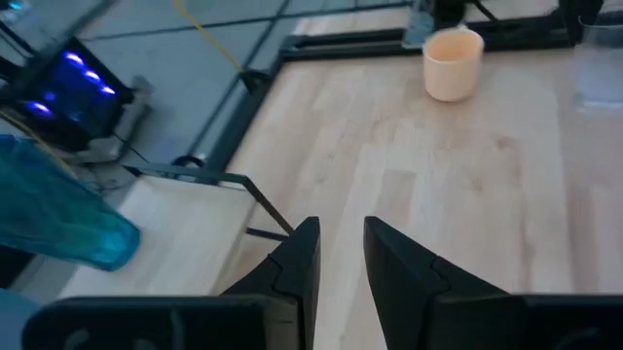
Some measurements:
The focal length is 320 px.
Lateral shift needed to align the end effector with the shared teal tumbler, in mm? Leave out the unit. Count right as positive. -245
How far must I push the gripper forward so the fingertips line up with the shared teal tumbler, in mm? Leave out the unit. 160
